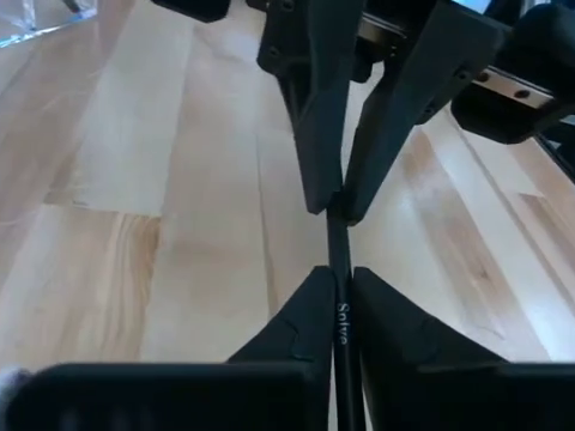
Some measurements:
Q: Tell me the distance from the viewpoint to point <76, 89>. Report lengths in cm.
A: Depth: 20.8 centimetres.
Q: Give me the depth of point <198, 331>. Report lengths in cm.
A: 13.7 centimetres, roughly.
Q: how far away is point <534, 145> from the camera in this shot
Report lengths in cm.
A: Estimated at 34.7 centimetres.
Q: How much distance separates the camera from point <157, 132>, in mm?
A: 203 millimetres, roughly.
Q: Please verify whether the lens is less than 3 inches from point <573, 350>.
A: No.
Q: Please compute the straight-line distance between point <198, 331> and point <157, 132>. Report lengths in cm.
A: approx 11.2 centimetres
